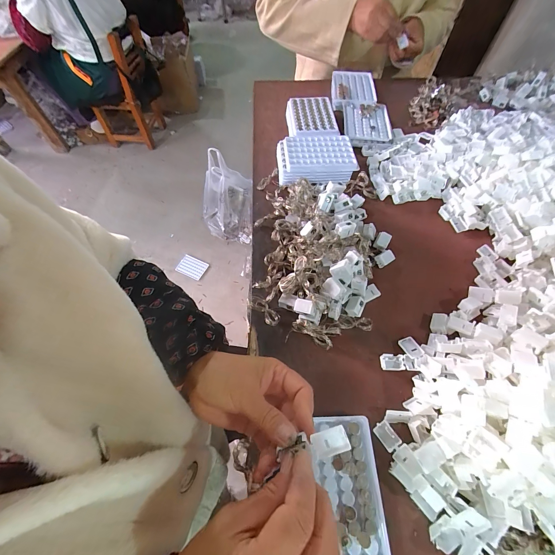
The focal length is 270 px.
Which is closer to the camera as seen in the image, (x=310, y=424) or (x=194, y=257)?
(x=310, y=424)

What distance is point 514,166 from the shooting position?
43.4 cm

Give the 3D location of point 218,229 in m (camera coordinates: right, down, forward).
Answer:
(-0.279, -0.225, 1.268)

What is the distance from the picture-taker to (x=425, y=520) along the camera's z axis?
0.872ft

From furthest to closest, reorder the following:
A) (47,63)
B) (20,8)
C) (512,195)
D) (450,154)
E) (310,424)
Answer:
(47,63), (20,8), (450,154), (512,195), (310,424)

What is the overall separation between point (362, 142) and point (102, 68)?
57.17 inches

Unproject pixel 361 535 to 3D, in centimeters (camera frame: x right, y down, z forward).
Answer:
(7.7, 23.7, 24.5)

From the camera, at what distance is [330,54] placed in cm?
68.1

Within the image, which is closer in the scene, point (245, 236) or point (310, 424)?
point (310, 424)

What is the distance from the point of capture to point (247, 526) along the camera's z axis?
16.6cm

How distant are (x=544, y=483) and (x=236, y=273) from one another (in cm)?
110.0

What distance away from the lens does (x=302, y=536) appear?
0.146 metres

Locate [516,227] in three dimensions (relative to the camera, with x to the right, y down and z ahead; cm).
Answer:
(36.1, -7.6, 40.4)

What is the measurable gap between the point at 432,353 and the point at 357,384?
0.335 feet

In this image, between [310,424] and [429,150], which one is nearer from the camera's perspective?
[310,424]

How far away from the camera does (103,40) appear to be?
4.011 ft

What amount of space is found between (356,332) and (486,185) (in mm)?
339

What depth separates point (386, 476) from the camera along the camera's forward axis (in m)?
0.281

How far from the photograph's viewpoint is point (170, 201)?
1.442 meters

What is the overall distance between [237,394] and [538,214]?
481mm

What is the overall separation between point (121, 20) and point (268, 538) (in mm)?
1892

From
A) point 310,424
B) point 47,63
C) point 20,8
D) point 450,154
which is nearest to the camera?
point 310,424

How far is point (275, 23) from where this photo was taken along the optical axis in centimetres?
64.8
